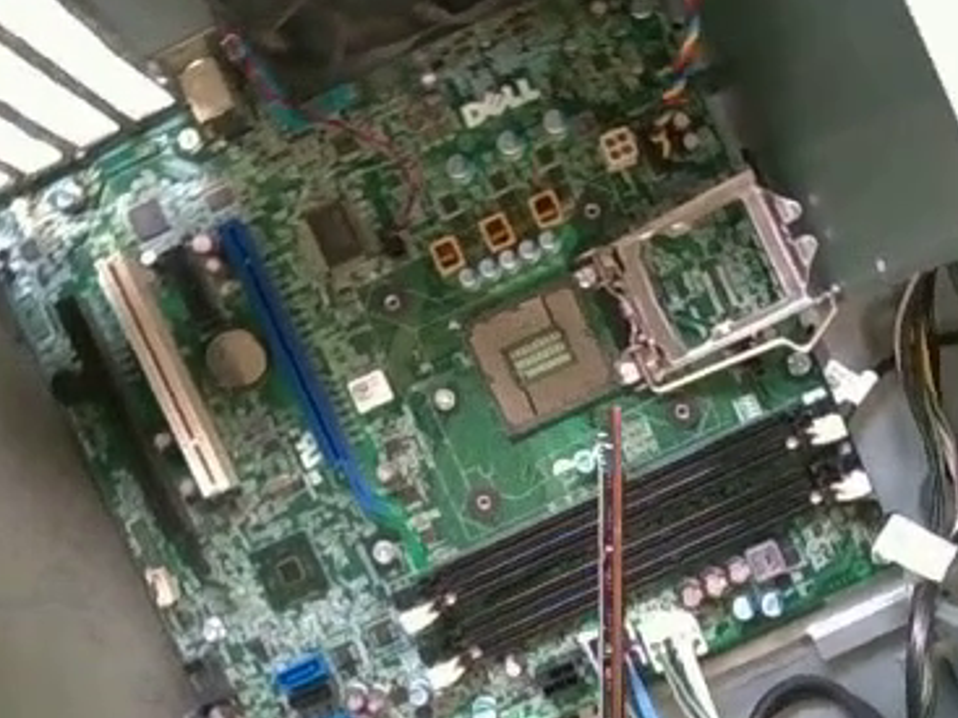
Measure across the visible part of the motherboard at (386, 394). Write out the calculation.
Physical span ≈ 24.9 cm
Edge pixels: (113, 512), (789, 222)
Apparent span = √((789 - 113)² + (512 - 222)²) = 736 px
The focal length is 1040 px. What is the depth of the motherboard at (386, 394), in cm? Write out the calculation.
Depth = focal length × physical span / apparent span = 1040 × 24.9 / 736 = 35.2 cm
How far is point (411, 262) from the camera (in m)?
0.354
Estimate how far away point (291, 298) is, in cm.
35.4
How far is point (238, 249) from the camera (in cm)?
34.4
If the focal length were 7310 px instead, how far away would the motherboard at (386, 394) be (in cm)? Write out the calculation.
Depth = focal length × physical span / apparent span = 7310 × 24.9 / 736 = 247.3 cm
